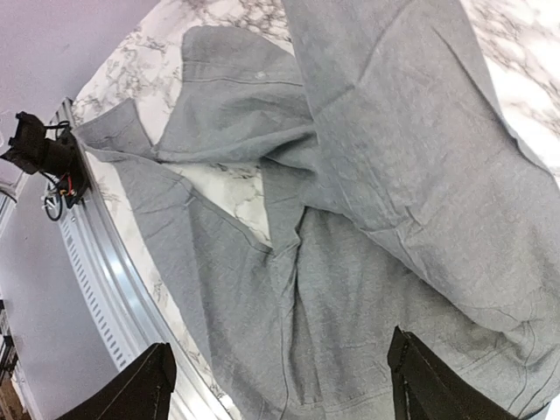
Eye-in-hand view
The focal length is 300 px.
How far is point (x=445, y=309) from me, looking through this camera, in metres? about 0.215 metres
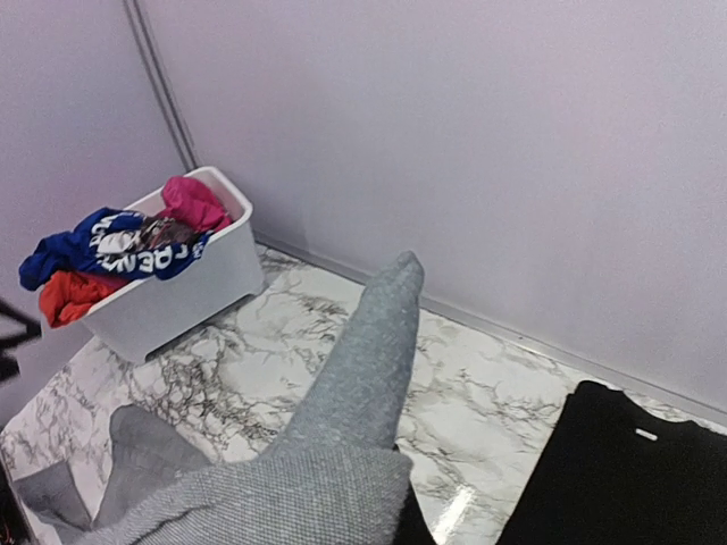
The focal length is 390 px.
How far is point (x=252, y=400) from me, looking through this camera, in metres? about 0.536 metres
